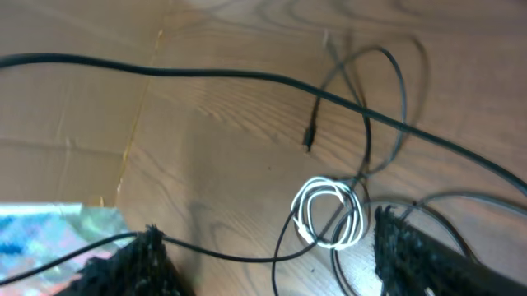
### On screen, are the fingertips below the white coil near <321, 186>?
Yes

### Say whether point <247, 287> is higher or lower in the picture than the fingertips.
Lower

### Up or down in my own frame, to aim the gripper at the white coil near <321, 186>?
Down

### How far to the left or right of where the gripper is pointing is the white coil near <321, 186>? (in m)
Right: 0.088 m

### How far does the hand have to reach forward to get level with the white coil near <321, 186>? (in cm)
About 26.4 cm

